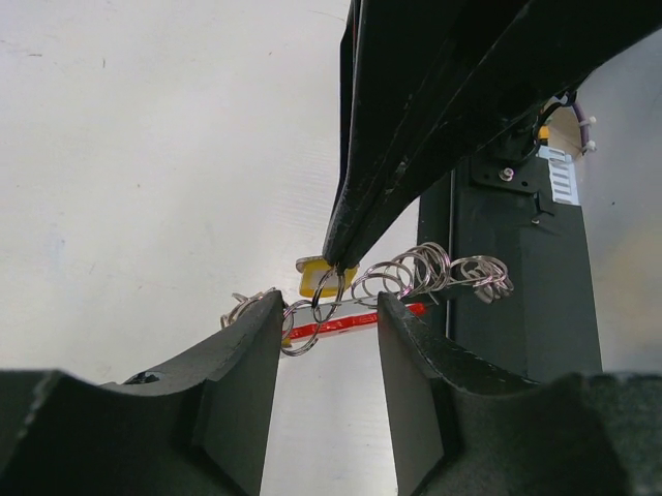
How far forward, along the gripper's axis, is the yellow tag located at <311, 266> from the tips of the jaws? 1.5 cm
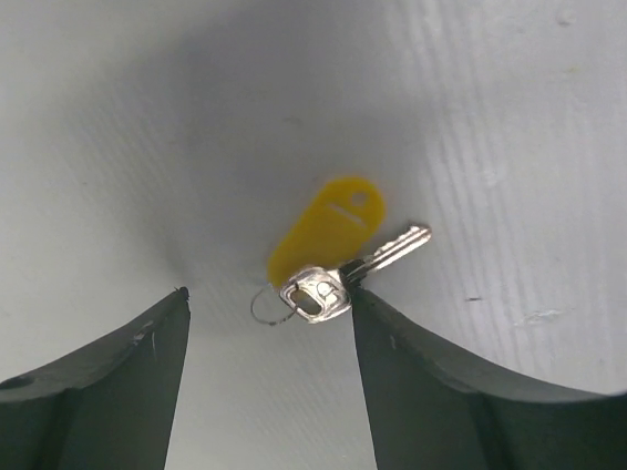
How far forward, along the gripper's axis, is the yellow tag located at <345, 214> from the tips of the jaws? 1.5 cm
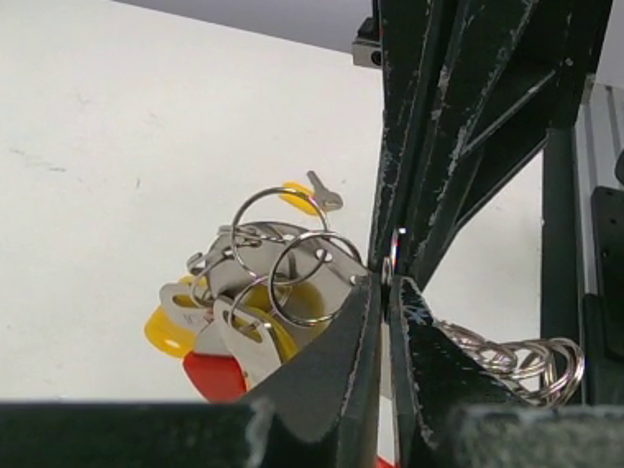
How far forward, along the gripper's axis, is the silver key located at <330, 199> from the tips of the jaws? 28.4 cm
